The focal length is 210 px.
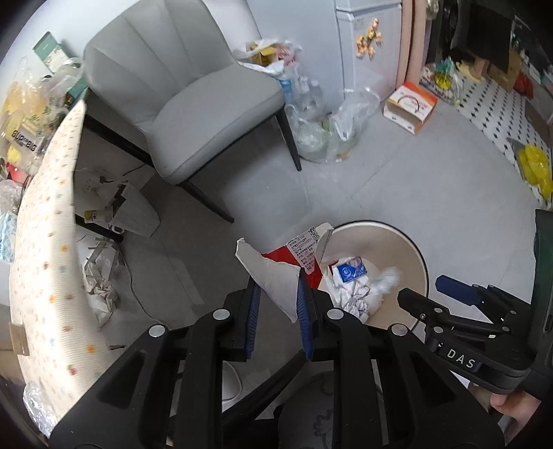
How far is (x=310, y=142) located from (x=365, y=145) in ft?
0.951

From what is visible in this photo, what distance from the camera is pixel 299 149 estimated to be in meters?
0.807

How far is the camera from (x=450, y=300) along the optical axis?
1.873ft

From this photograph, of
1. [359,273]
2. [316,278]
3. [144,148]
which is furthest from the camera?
[144,148]

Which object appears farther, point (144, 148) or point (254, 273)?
point (144, 148)

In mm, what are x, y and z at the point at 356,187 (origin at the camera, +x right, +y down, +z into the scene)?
(325, -139, 818)

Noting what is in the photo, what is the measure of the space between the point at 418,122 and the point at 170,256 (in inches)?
53.40

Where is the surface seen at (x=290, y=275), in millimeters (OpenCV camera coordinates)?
(8, 30, 117)

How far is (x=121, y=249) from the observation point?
1056 millimetres

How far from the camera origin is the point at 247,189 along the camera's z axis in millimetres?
938

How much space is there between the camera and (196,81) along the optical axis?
2.068 feet

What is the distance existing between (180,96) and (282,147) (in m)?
0.518

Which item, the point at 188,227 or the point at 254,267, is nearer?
the point at 254,267

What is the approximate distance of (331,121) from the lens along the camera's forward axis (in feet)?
2.290

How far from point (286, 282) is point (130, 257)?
126.5 cm

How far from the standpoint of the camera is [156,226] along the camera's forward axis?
1.012m

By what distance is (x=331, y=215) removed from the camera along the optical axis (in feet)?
2.663

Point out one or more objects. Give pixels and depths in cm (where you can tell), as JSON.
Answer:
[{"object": "orange box", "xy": [411, 107], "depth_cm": 74.5}, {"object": "grey chair", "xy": [194, 104], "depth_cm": 57.3}, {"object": "dotted table", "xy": [45, 242]}, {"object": "round beige trash bin", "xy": [411, 249], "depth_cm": 32.0}]
